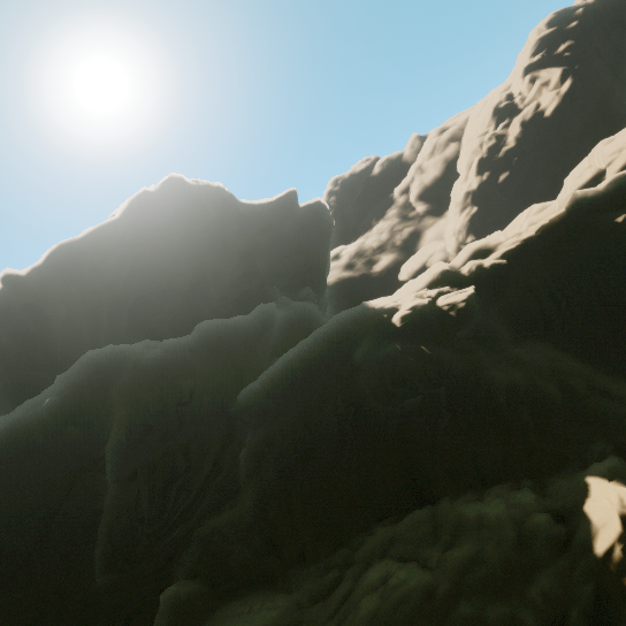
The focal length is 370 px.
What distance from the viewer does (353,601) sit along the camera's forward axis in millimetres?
12205

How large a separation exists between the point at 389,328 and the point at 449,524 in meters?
9.08

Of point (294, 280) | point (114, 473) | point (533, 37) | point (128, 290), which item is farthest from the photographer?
point (533, 37)

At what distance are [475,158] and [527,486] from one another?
6561 cm

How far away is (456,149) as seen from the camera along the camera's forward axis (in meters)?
79.3

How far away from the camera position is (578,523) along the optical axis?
35.9 feet

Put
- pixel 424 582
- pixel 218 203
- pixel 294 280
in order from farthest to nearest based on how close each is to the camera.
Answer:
pixel 294 280, pixel 218 203, pixel 424 582

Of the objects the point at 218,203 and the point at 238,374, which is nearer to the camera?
the point at 238,374

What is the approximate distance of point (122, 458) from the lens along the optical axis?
56.7 ft

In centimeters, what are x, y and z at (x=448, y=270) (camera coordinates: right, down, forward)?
(792, -250, 2210)

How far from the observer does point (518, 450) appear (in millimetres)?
14689

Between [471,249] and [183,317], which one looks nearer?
[471,249]

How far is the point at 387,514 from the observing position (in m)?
16.6

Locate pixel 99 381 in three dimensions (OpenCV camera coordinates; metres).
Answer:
(-11.64, 3.71, 19.56)

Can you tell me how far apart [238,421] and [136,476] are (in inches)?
234

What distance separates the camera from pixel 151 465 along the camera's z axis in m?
17.6

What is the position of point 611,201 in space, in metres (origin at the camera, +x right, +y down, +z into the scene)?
(16.34, -6.12, 20.89)

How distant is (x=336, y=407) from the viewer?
1841 centimetres

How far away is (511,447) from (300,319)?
20.5 meters

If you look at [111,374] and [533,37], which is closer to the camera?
[111,374]

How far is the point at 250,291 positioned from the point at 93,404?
24.3m

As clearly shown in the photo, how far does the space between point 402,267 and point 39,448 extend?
234 ft

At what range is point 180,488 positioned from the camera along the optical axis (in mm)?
18058
